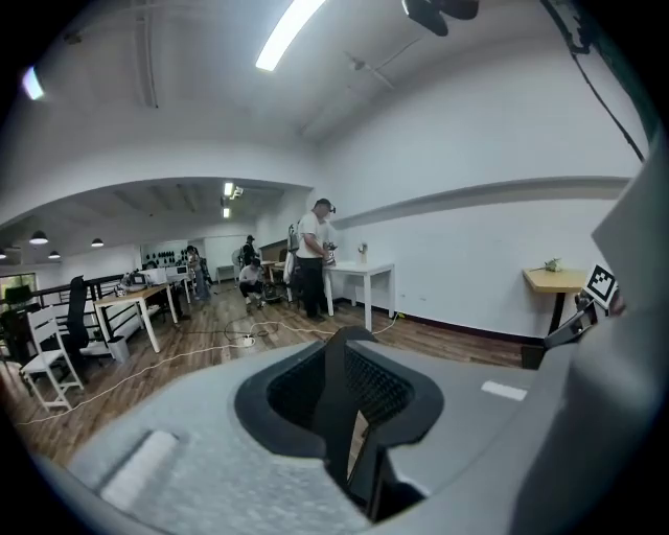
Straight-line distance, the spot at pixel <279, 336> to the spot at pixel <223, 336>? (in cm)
85.1 cm
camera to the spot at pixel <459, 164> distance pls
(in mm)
1156 mm
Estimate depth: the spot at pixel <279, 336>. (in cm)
184.4 cm
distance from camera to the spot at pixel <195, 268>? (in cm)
374.5 cm
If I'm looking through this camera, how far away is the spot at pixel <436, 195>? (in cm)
144.3 cm
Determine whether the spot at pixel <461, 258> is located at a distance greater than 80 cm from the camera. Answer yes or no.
yes
